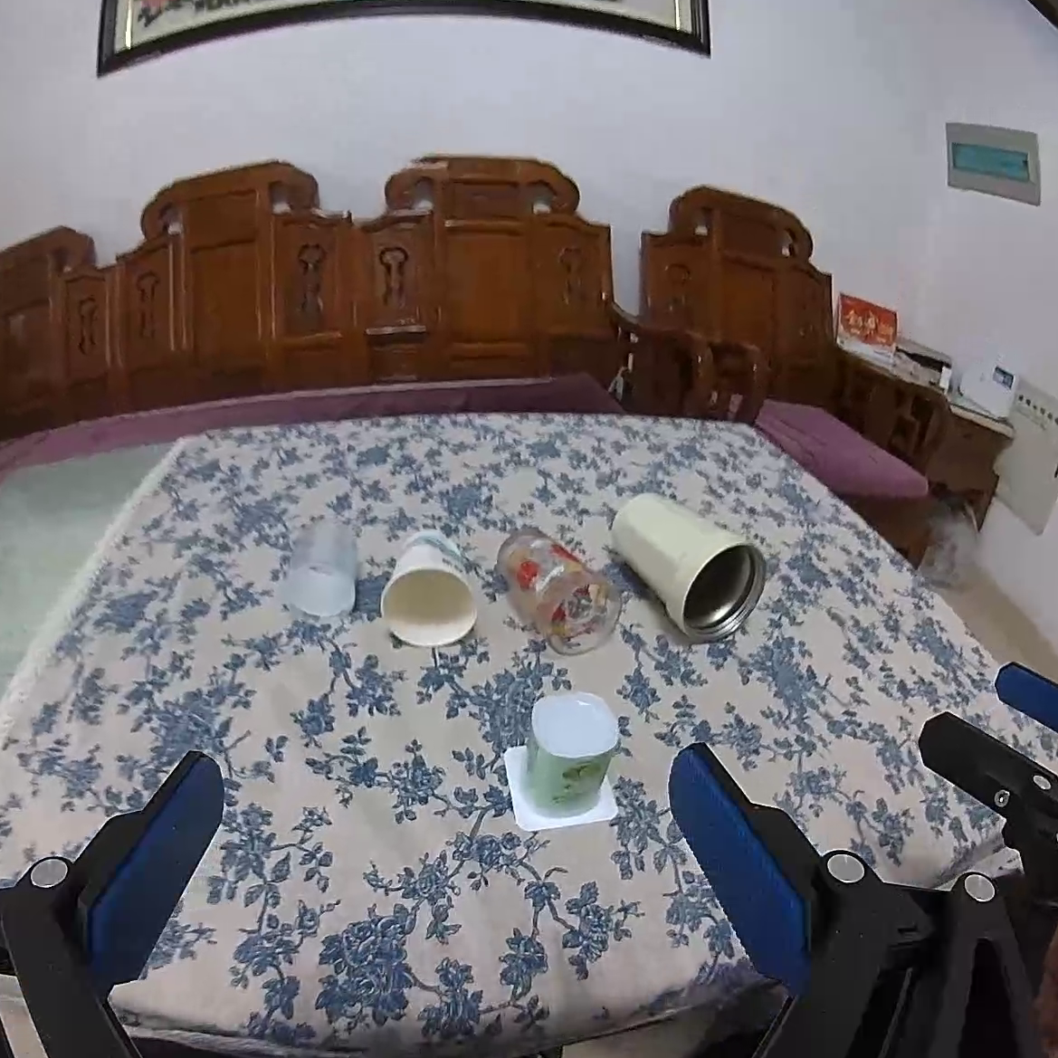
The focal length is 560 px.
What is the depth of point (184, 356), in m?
1.333
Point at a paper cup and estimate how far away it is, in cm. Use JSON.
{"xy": [426, 607], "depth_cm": 41.6}
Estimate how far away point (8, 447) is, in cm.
124.4
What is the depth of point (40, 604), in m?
0.473
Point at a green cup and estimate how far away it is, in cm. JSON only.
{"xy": [572, 730], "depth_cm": 28.6}
